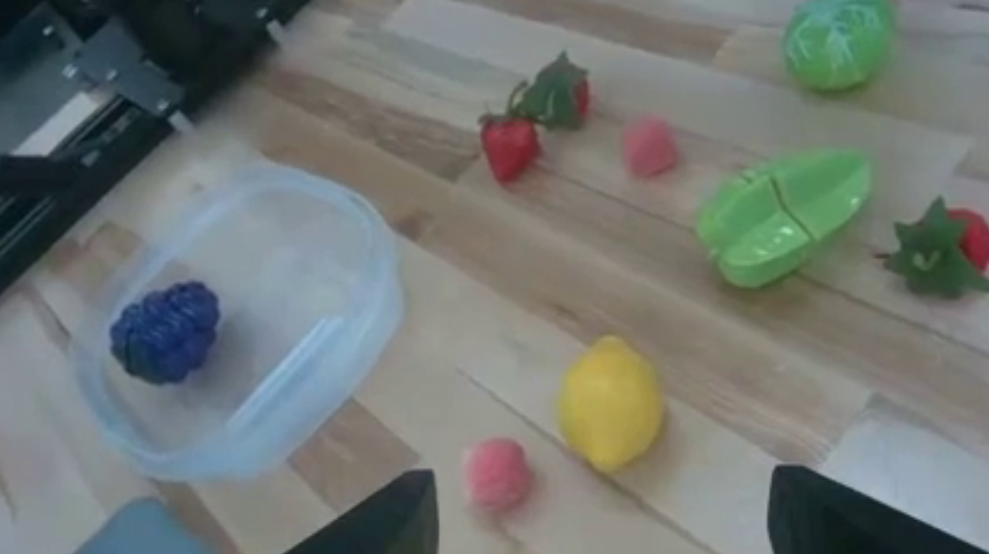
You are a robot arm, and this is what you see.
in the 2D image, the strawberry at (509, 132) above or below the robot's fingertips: Above.
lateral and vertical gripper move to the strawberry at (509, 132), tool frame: Left 1.0 in, up 1.2 in.
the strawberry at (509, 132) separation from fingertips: 13.1 in.
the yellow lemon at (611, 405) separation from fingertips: 7.1 in.
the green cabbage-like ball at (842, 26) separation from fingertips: 12.5 in.
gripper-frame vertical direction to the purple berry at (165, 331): Down.
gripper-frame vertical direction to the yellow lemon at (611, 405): Down.
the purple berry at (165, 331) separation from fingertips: 14.1 in.
